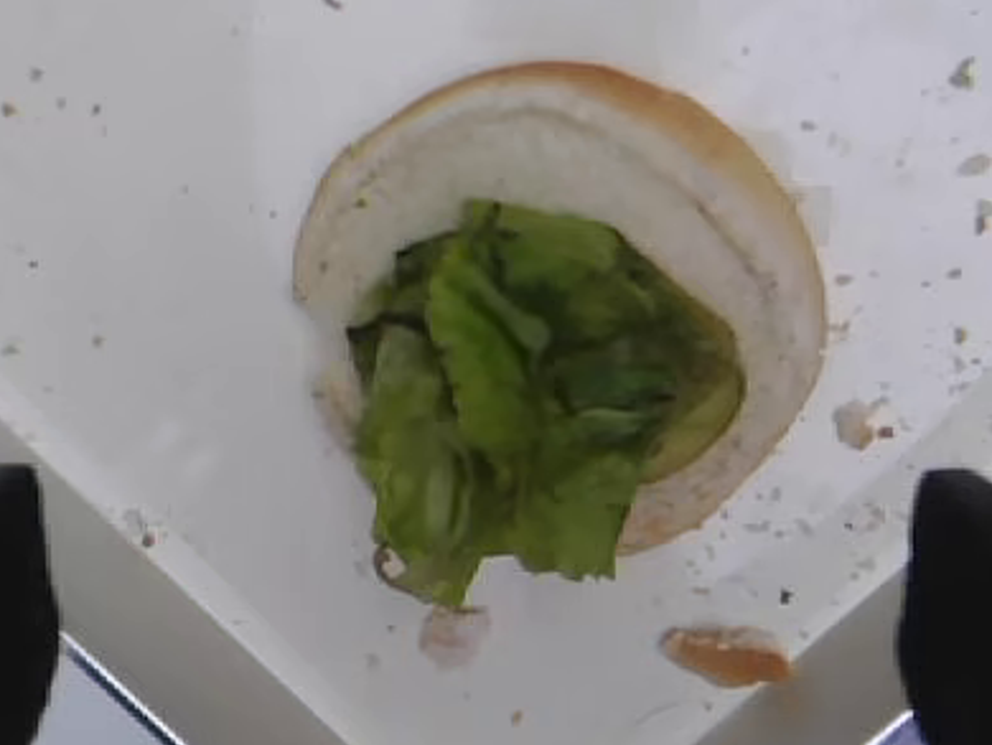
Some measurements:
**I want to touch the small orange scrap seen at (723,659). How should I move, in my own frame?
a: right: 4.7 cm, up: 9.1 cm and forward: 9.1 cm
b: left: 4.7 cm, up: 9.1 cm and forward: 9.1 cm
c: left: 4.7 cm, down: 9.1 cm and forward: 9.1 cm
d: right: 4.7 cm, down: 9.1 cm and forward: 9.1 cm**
d

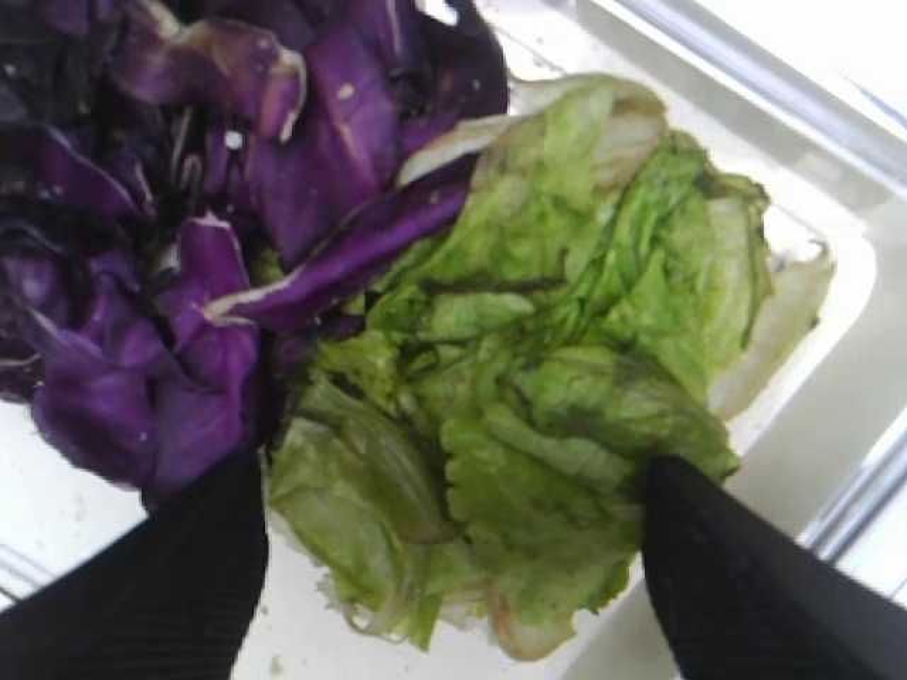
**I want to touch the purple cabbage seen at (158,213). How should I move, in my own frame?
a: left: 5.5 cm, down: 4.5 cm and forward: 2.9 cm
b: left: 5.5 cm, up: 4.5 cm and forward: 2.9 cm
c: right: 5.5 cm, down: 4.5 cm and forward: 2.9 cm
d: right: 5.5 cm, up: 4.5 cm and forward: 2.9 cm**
b

